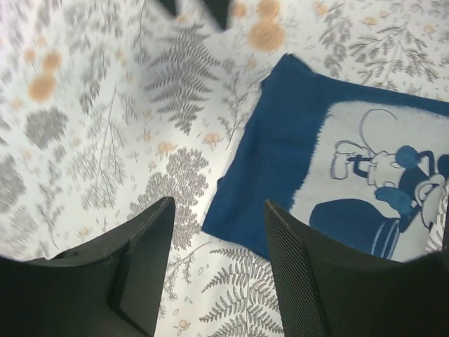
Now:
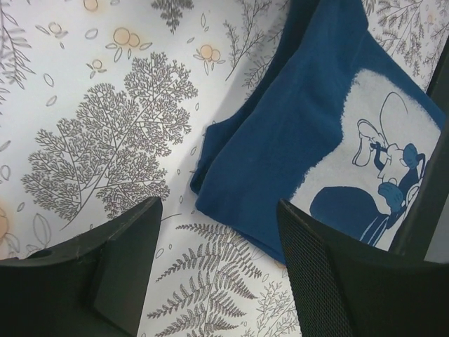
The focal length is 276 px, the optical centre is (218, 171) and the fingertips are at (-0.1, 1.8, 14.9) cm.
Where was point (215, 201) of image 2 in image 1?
[217, 223]
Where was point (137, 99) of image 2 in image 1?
[174, 176]
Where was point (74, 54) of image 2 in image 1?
[142, 163]
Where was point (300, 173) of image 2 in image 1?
[288, 196]
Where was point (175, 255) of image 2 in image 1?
[212, 273]
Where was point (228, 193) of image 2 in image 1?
[223, 215]
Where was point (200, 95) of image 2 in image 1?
[210, 164]
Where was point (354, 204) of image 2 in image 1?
[353, 214]
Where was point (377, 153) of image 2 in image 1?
[355, 164]
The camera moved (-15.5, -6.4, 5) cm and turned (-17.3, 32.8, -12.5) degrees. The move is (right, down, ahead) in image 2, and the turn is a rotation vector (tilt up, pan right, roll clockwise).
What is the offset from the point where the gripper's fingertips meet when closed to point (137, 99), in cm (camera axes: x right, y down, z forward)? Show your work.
In image 1: (174, 176)
Lens distortion: small
With the camera's turn undone = (174, 176) rotated by (17.3, -32.8, 12.5) degrees = (-27, 39)
Shift in x = -27 − 137 = -164 px
Pixels from centre = -27 − 218 = -245 px
Depth = (focal length × move right − pixels from centre × move ahead) / shift = (276 × (-15.5) − (-245) × 5) / (-164) = (-4278 − (-1225)) / (-164) = -3053 / (-164) = 18.6 cm
Right of the camera = (x − centre x) × depth / focal length = (137 − 218) × 18.6 / 276 = -5.5 cm
Down from the camera = (y − centre y) × depth / focal length = (99 − 171) × 18.6 / 276 = -4.9 cm
From the fingertips = (right, down, depth) − fingertips = (-5.5, -4.9, 18.6) − (-0.1, 1.8, 14.9) = (-5.4, -6.7, 3.7) cm
Between the fingers? no
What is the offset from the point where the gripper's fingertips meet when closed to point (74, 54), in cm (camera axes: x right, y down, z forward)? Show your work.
In image 1: (142, 163)
Lens distortion: small
With the camera's turn undone = (142, 163) rotated by (17.3, -32.8, 12.5) degrees = (-91, -2)
Shift in x = -91 − 74 = -165 px
Pixels from centre = -91 − 218 = -309 px
Depth = (focal length × move right − pixels from centre × move ahead) / shift = (276 × (-15.5) − (-309) × 5) / (-165) = (-4278 − (-1545)) / (-165) = -2733 / (-165) = 16.6 cm
Right of the camera ≈ -8.8 cm
Down from the camera ≈ -7.1 cm
From the fingertips = (right, down, depth) − fingertips = (-8.8, -7.1, 16.6) − (-0.1, 1.8, 14.9) = (-8.7, -8.9, 1.7) cm
Between the fingers? no
